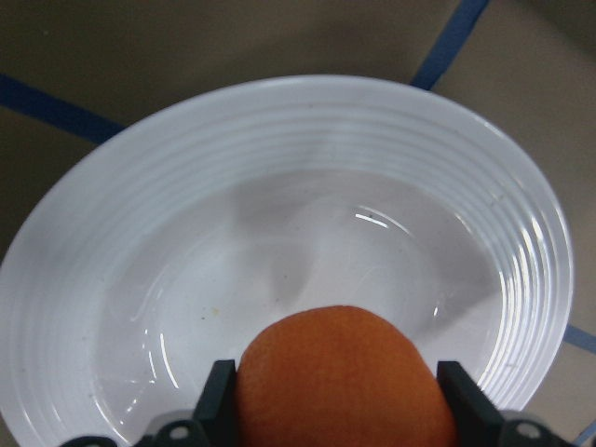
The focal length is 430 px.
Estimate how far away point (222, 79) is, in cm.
14.8
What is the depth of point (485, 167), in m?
0.144
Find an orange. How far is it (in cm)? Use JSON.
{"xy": [330, 377], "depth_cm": 12.4}
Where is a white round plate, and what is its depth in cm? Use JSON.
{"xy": [259, 202], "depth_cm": 14.7}
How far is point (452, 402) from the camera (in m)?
0.134
